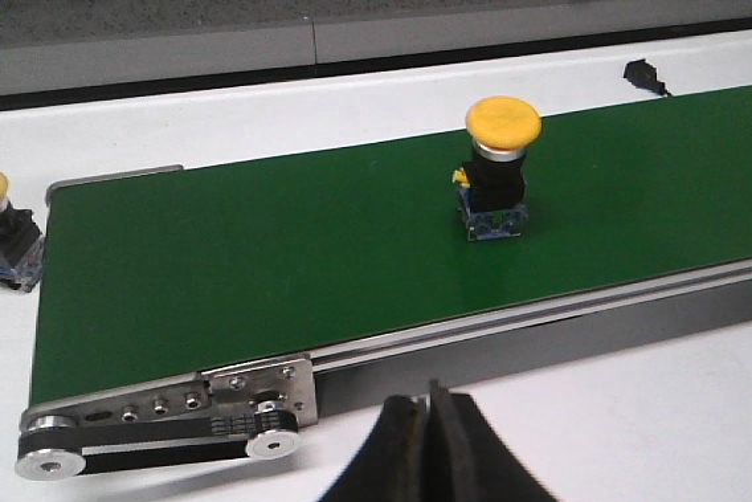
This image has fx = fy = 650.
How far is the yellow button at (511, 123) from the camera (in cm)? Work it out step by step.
True size ≈ 3.8 cm
Edges: (466, 123), (540, 123)
Size in pixels = 540 - 466 = 74 px
Distance = focal length · true size / size in pixels = 650 · 3.8 / 74 = 33.4 cm
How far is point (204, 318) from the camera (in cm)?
33.7
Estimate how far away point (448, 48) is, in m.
0.617
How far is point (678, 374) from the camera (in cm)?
41.2
